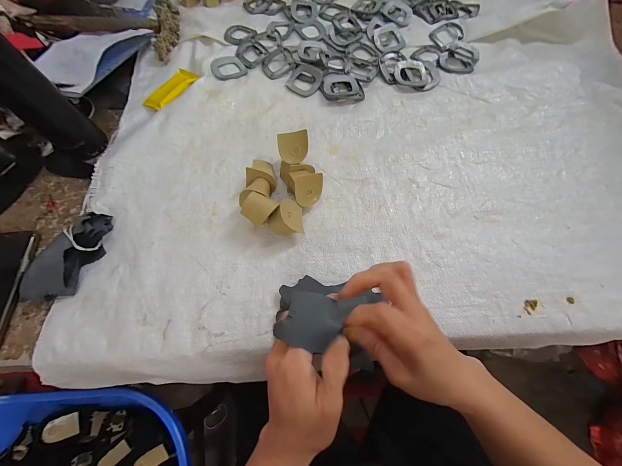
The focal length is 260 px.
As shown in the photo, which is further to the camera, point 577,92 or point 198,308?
point 577,92

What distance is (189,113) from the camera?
451 millimetres

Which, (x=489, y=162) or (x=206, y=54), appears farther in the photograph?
(x=206, y=54)

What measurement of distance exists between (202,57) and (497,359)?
4.103ft

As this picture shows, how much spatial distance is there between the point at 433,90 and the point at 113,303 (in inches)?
24.19

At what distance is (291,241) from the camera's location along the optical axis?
367mm

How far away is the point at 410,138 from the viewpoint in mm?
438

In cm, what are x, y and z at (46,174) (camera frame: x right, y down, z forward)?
(-43.4, -9.6, 42.8)

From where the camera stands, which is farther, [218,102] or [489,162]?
[218,102]

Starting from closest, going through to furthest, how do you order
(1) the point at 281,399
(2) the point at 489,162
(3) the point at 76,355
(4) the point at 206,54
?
(1) the point at 281,399, (3) the point at 76,355, (2) the point at 489,162, (4) the point at 206,54

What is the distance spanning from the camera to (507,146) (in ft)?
1.388

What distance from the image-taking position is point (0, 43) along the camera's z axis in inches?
12.03

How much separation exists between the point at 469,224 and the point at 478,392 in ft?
0.771

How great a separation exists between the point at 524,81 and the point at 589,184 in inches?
8.38

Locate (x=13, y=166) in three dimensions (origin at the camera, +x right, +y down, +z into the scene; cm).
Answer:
(-48.6, -10.8, 42.6)

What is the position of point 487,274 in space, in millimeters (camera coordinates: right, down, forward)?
(233, 55, 346)

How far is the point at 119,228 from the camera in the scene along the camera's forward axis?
0.380 m

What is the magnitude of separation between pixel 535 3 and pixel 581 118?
0.934ft

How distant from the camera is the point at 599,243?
35.6cm

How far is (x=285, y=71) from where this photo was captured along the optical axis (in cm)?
50.8

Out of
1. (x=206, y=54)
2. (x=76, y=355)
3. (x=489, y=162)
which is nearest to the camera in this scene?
(x=76, y=355)

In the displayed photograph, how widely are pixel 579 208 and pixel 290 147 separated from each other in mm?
426

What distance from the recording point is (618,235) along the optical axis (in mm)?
360
